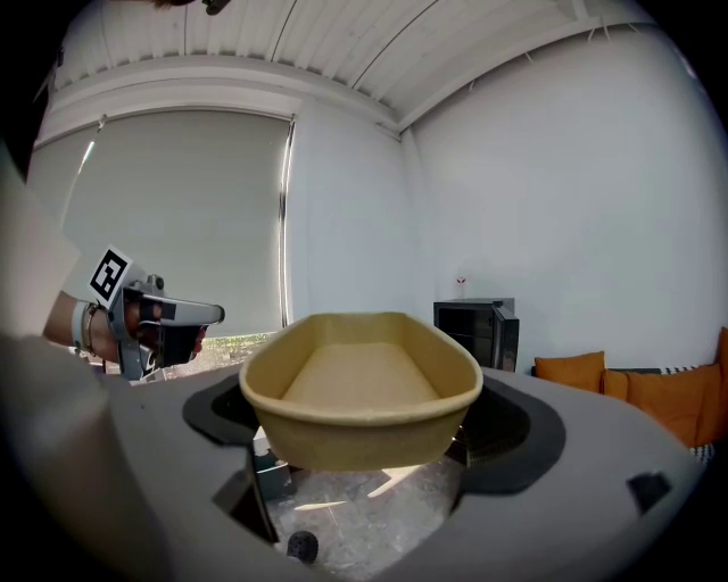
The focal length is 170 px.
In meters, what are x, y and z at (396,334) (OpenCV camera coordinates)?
(0.033, 0.051, 0.177)

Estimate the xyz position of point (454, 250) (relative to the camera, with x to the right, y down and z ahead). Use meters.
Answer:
(0.685, -0.282, 1.217)

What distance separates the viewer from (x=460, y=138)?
1028 millimetres

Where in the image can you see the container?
(363,392)

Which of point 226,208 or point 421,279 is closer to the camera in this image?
point 226,208

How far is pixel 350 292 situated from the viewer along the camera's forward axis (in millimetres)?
1079

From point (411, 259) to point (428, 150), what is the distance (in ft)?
3.508

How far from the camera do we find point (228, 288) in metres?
0.847

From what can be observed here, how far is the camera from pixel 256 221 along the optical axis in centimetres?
94.2

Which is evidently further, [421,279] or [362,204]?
[421,279]

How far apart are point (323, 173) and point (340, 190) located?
0.165m

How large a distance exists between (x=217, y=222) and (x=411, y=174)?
1621 millimetres

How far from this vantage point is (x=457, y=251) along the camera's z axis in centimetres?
119.7

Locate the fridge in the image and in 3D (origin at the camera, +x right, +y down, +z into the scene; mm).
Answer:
(473, 325), at (613, 217, 864)

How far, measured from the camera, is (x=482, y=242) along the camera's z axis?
1.032 m

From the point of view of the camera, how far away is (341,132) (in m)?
1.103

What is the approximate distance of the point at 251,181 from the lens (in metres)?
0.915

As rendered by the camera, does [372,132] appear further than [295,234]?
Yes

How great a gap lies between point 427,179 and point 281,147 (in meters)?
1.245
